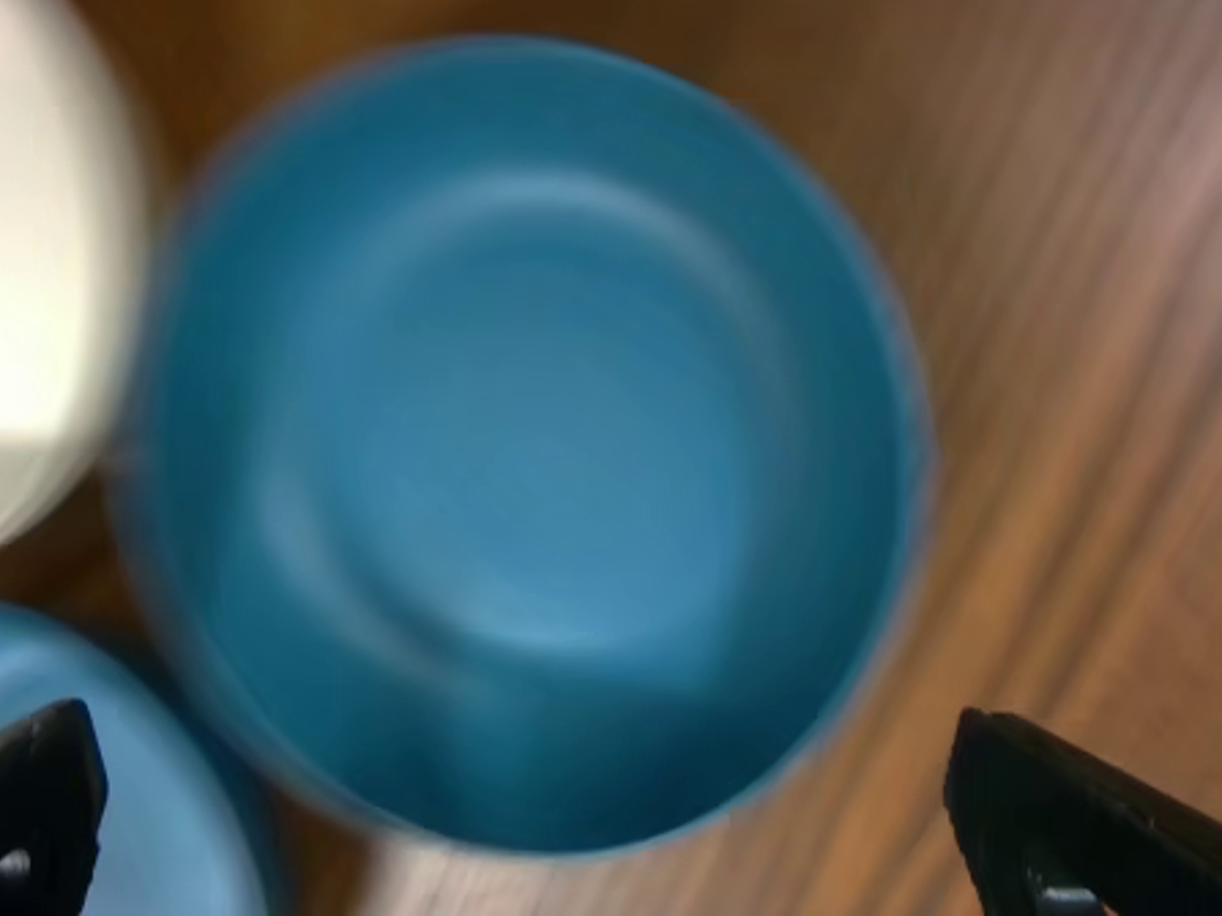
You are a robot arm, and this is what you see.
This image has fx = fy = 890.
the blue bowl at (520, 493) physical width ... 0.202 m
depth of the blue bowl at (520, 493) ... 0.259 m
